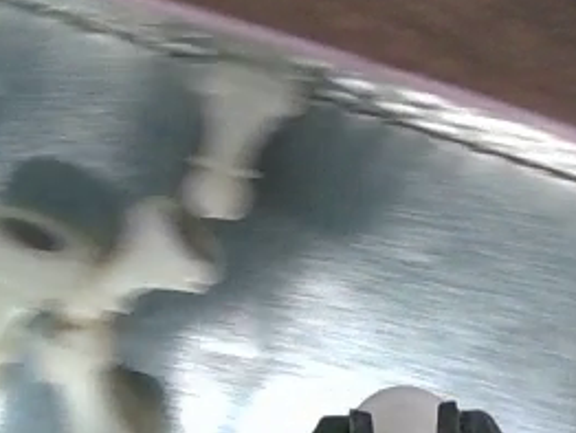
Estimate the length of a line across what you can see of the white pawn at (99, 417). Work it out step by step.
Actual span ≈ 1.6 cm
Opposite edges: (63, 421), (157, 411)
Span in pixels = √((157 − 63)² + (421 − 411)²) = 95 px
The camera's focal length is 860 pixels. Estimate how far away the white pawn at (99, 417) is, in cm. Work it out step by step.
Depth = focal length × actual span ÷ span in pixels = 860 × 1.6 ÷ 95 = 14.5 cm
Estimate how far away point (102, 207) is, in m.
0.14
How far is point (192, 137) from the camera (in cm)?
14.7
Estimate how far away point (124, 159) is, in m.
0.14
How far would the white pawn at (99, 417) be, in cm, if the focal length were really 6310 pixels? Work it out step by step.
Depth = focal length × actual span ÷ span in pixels = 6310 × 1.6 ÷ 95 = 106.3 cm
